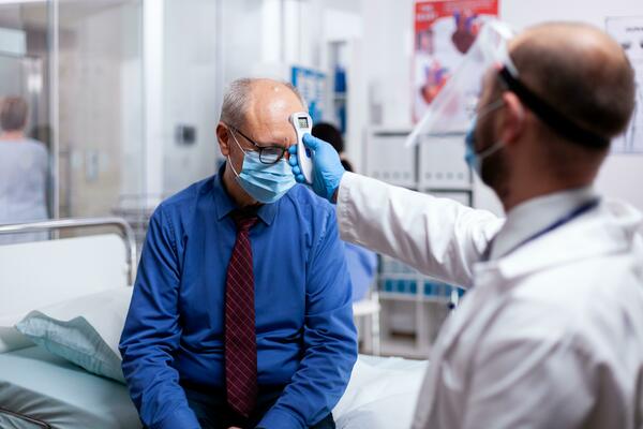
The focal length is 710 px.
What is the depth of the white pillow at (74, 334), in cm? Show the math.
Endpoints: (16, 325), (123, 325)
True size: about 30.2 cm
Size in the image = 123 - 16 = 107 px
Depth = focal length * true size / size in the image = 710 * 30.2 / 107 = 200.4 cm
